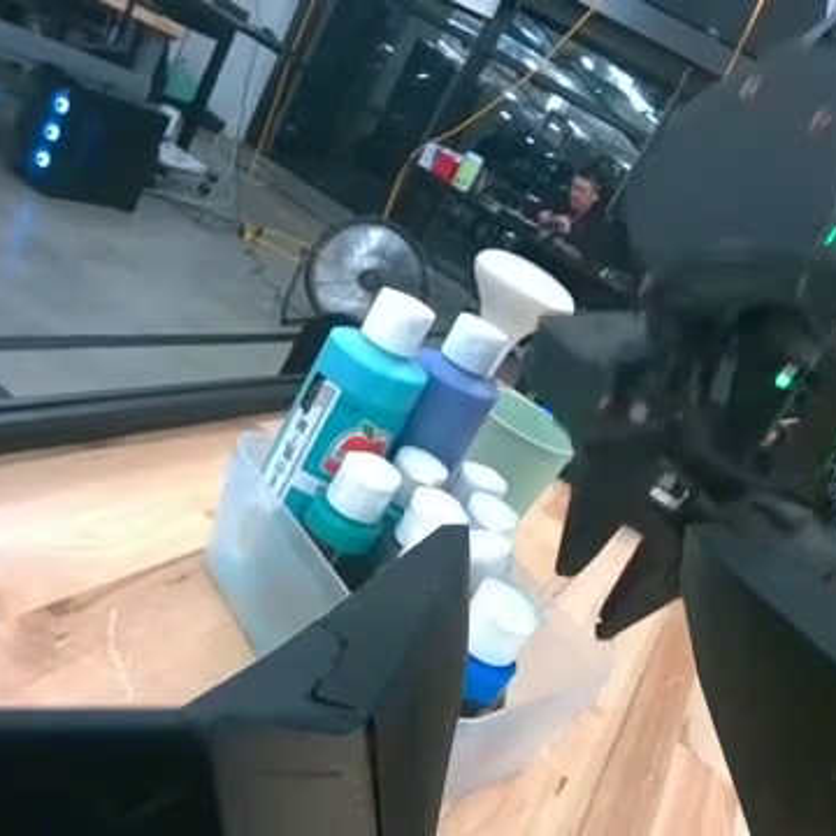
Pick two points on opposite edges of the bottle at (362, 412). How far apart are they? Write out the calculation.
Physical size: about 4.8 cm
Endpoints: (304, 381), (398, 431)
Size in pixels = sqrt((398 - 304)^2 + (431 - 381)^2) = 106 px
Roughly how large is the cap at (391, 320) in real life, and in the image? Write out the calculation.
Physical size: about 2.7 cm
Endpoints: (369, 309), (423, 336)
Size in pixels = sqrt((423 - 369)^2 + (336 - 309)^2) = 60 px
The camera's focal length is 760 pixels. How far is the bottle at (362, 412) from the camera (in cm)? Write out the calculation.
Distance from the camera = focal length * physical size / size in pixels = 760 * 4.8 / 106 = 34.4 cm
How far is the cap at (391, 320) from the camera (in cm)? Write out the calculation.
Distance from the camera = focal length * physical size / size in pixels = 760 * 2.7 / 60 = 34.2 cm
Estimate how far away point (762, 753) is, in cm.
8.0
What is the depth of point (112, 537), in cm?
35.3
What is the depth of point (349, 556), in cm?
32.8
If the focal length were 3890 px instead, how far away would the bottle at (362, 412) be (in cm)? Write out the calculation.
Distance from the camera = focal length * physical size / size in pixels = 3890 * 4.8 / 106 = 176.2 cm
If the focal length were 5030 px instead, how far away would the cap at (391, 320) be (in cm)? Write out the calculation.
Distance from the camera = focal length * physical size / size in pixels = 5030 * 2.7 / 60 = 226.3 cm
